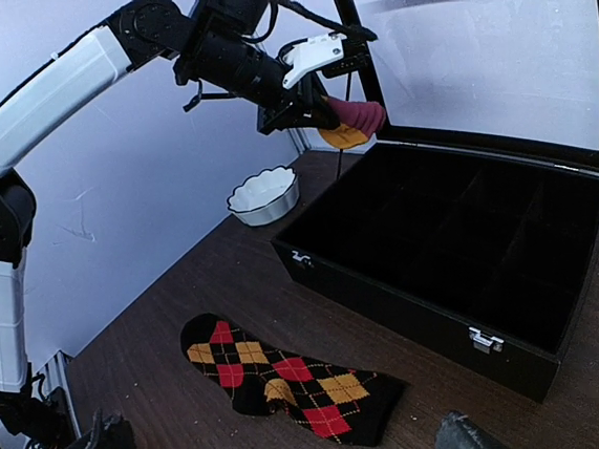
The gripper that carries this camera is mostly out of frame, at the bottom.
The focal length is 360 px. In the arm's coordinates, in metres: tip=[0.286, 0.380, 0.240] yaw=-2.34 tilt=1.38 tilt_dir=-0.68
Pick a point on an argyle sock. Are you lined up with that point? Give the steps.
Argyle sock: at (343, 404)
Spot straight below the gripper: below the picture
Offset right in the picture ≈ -0.032 m
Offset up in the picture ≈ 0.129 m
Picture right, in the arm's axes = (cos(yaw), sin(yaw)) = (cos(-2.34), sin(-2.34)) = (-0.696, -0.718)
Picture up, in the arm's axes = (-sin(yaw), cos(yaw)) = (0.718, -0.696)
Move = offset right * picture right + offset up * picture up = -0.032 * (-0.696, -0.718) + 0.129 * (0.718, -0.696) = (0.115, -0.067) m
Goal = tip + move = (0.286, 0.380) + (0.115, -0.067) = (0.401, 0.313) m
Length of the move = sqrt(0.115^2 + (-0.067)^2) = 0.133 m
Lined up (within 0.02 m)? 0.133 >= 0.02, so no
